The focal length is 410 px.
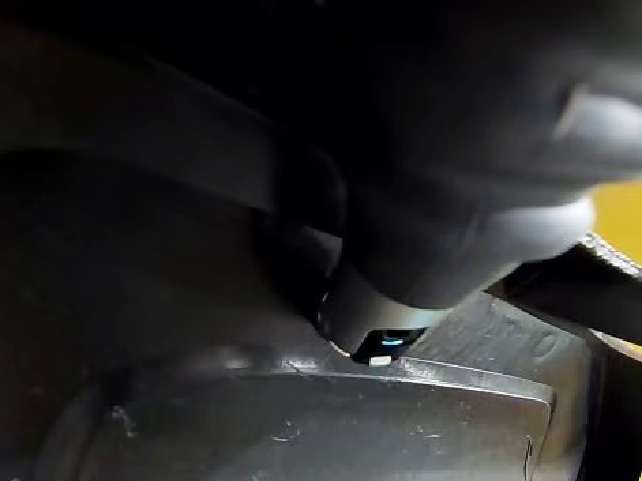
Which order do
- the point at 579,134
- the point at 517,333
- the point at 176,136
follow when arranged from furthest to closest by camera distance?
the point at 517,333 → the point at 176,136 → the point at 579,134

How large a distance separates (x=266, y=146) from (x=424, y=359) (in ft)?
0.28

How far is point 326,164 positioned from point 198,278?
4.6 centimetres

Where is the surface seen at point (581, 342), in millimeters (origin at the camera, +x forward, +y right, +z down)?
(154, 103, 40)

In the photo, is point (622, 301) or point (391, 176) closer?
point (391, 176)

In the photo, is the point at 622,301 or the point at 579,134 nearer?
the point at 579,134

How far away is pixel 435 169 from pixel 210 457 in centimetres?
10.5

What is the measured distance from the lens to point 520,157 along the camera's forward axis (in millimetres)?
61

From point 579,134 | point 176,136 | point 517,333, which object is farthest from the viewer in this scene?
point 517,333

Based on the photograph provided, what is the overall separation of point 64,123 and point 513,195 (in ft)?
0.30

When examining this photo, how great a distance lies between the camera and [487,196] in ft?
0.21

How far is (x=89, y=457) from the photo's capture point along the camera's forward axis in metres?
0.11

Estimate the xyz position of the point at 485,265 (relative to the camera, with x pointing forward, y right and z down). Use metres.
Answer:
(0.077, 0.032, 0.005)

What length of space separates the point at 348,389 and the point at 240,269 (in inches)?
1.98

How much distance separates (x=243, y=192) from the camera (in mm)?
102

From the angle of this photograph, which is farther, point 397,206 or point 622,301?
point 622,301

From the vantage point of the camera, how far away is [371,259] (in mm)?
87

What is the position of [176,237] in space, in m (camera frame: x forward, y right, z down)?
(0.108, -0.037, 0.000)

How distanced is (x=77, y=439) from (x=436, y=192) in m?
0.11

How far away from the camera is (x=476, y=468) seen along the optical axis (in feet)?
0.51

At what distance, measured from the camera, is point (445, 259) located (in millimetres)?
78

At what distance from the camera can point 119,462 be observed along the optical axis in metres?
0.11

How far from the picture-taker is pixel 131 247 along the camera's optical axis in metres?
0.11
